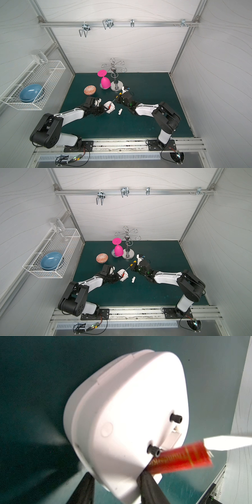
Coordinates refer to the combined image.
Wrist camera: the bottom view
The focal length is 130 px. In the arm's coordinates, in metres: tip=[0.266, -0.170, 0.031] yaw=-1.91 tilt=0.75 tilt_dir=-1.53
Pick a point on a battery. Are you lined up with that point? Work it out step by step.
Battery: at (181, 459)
Where the gripper would land, going straight down: (118, 479)
Error right in the picture ≈ 0.031 m
Error up in the picture ≈ 0.017 m
Picture right, in the arm's axes = (cos(yaw), sin(yaw)) = (cos(-1.91), sin(-1.91)) = (-0.333, -0.943)
Picture up, in the arm's axes = (-sin(yaw), cos(yaw)) = (0.943, -0.333)
Move = error right · picture right + error up · picture up = 0.031 · (-0.333, -0.943) + 0.017 · (0.943, -0.333) = (0.006, -0.035) m
Goal = tip + move = (0.266, -0.170) + (0.006, -0.035) = (0.272, -0.205) m
Distance to move = √(0.006² + (-0.035)²) = 0.036 m
Lined up (within 0.02 m)? 0.036 ≥ 0.02, so no
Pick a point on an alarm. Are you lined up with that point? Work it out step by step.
Alarm: at (125, 414)
Where the gripper would land, going straight down: (118, 479)
Error right in the picture ≈ -0.004 m
Error up in the picture ≈ 0.051 m
Picture right, in the arm's axes = (cos(yaw), sin(yaw)) = (cos(-1.91), sin(-1.91)) = (-0.333, -0.943)
Picture up, in the arm's axes = (-sin(yaw), cos(yaw)) = (0.943, -0.333)
Move = error right · picture right + error up · picture up = -0.004 · (-0.333, -0.943) + 0.051 · (0.943, -0.333) = (0.049, -0.013) m
Goal = tip + move = (0.266, -0.170) + (0.049, -0.013) = (0.315, -0.183) m
Distance to move = √(0.049² + (-0.013)²) = 0.051 m
Lined up (within 0.02 m)? 0.051 ≥ 0.02, so no
